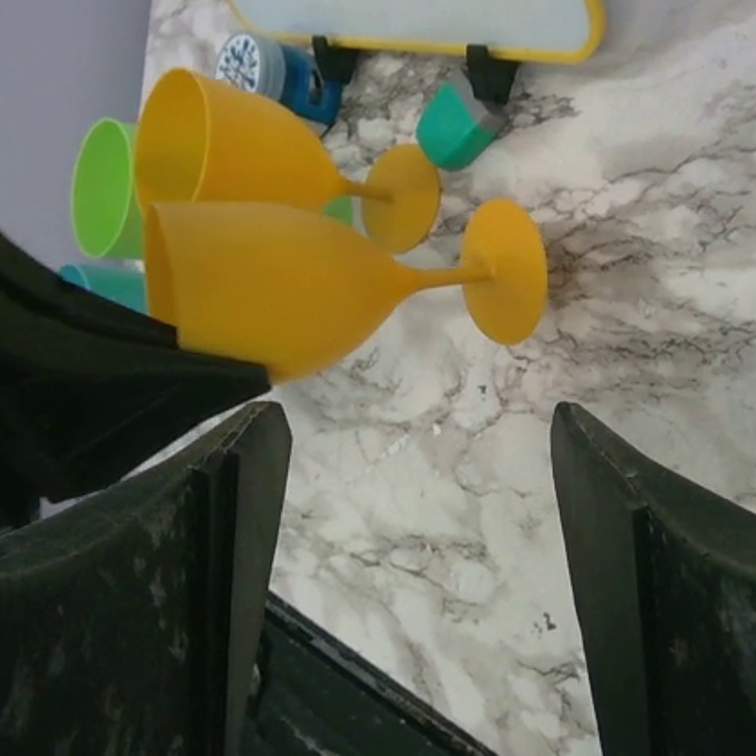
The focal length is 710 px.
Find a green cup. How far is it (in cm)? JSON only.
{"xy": [96, 179], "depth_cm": 44.2}
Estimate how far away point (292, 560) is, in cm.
55.3
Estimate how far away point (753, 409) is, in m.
0.326
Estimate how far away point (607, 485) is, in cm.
9.7
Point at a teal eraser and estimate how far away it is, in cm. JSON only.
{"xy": [459, 125], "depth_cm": 42.1}
